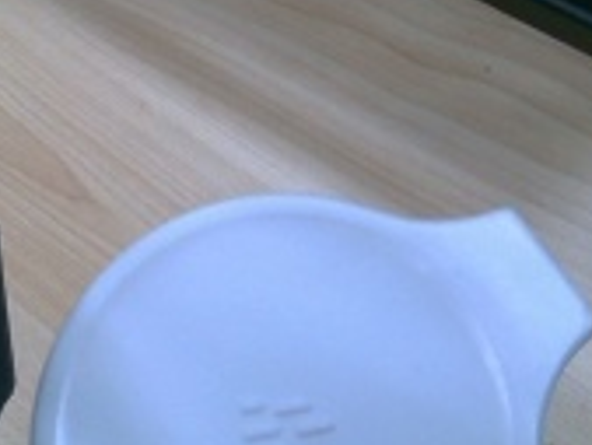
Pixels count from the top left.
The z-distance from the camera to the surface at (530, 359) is 0.091 m.
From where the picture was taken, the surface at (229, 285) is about 0.096 m away.
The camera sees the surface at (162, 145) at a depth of 0.252 m.
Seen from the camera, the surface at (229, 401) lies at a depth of 0.091 m.
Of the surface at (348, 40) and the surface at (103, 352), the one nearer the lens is the surface at (103, 352).
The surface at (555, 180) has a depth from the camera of 0.248 m.
